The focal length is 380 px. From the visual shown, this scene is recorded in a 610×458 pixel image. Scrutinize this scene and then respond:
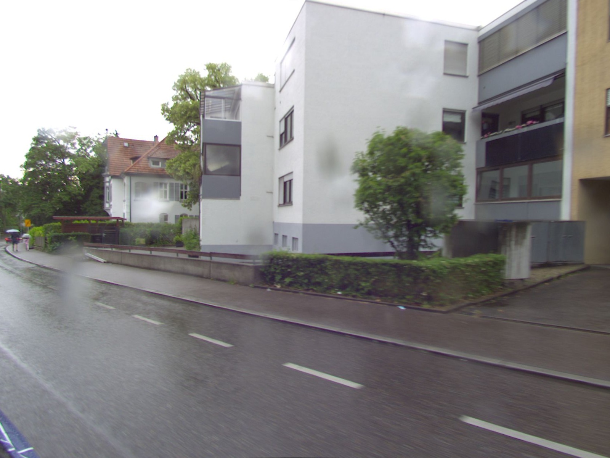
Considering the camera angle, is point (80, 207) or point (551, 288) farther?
point (80, 207)

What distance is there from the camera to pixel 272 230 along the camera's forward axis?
20.2 m

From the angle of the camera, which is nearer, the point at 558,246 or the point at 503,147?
the point at 558,246

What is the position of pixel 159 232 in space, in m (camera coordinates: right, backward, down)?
(-11.83, -30.58, 0.30)

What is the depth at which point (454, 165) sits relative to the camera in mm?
8542

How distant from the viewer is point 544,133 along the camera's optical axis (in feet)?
43.9

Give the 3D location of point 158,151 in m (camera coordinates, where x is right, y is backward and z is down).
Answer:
(-17.16, -43.96, -8.76)

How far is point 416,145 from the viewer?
26.0 ft

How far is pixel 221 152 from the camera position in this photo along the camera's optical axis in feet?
64.0

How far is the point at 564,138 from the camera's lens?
12.8 metres

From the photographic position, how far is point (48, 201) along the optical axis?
163 ft

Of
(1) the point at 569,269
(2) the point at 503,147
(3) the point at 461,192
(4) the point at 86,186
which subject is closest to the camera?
(3) the point at 461,192

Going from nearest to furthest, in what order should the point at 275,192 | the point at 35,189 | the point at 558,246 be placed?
the point at 558,246 → the point at 275,192 → the point at 35,189

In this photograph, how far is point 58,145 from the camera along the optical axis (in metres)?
50.8

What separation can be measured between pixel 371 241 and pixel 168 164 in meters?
26.0

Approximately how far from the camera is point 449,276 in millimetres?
7146

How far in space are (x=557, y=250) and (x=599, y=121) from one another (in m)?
4.11

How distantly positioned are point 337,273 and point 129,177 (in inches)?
1522

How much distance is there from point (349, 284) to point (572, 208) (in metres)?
9.10

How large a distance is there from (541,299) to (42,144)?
61875mm

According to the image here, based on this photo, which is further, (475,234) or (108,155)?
(108,155)

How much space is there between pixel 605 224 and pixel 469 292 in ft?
28.3

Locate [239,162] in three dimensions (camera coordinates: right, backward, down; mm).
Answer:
(-3408, -19698, -3379)
